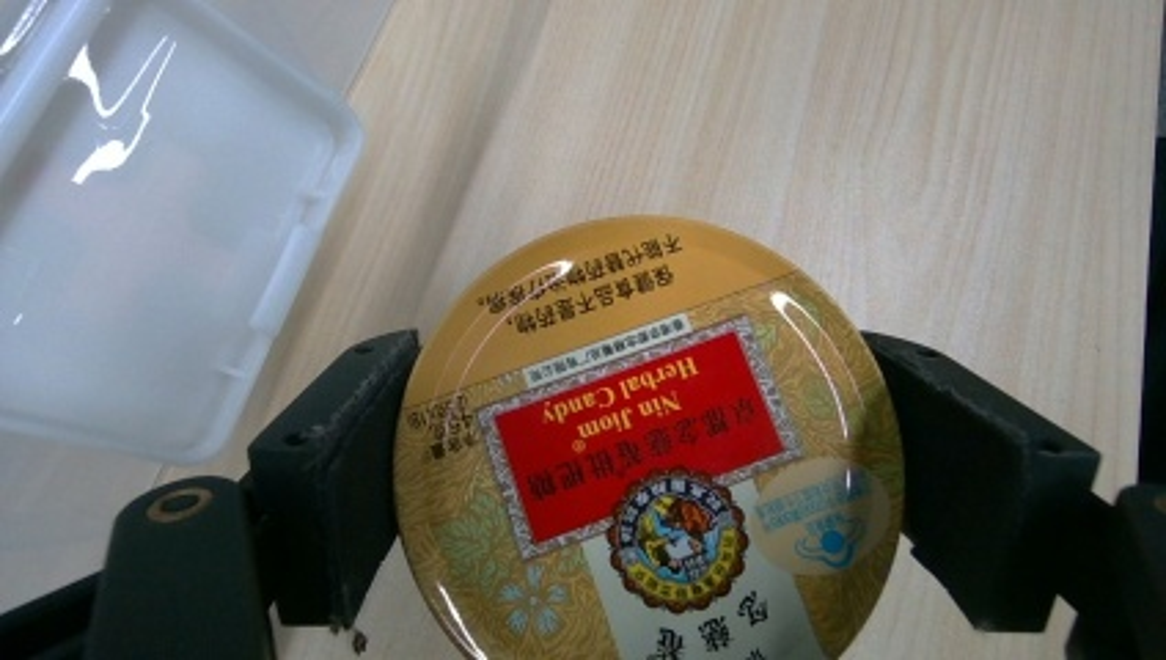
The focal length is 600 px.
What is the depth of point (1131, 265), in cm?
17.0
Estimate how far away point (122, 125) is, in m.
0.091
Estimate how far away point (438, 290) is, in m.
0.163
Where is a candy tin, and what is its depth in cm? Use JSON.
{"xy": [650, 463], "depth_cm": 7.6}
